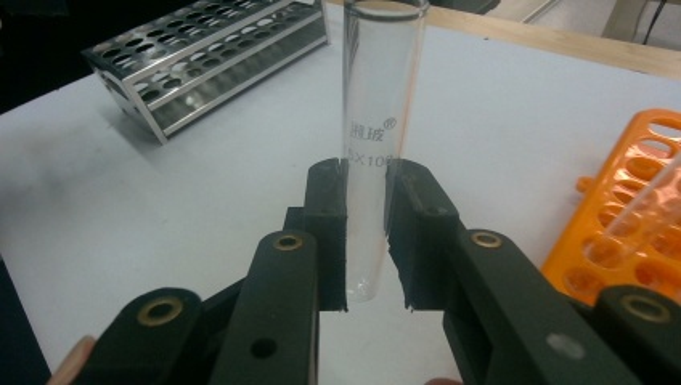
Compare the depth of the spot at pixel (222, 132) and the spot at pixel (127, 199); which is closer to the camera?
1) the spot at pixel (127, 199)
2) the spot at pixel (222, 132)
1) the spot at pixel (127, 199)
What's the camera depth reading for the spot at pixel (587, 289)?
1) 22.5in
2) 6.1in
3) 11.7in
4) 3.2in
2) 6.1in
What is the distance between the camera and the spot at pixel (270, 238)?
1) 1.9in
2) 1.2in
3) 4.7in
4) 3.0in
4) 3.0in
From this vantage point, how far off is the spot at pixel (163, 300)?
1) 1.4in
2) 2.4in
2) 2.4in
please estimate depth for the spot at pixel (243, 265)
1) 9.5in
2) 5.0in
1) 9.5in
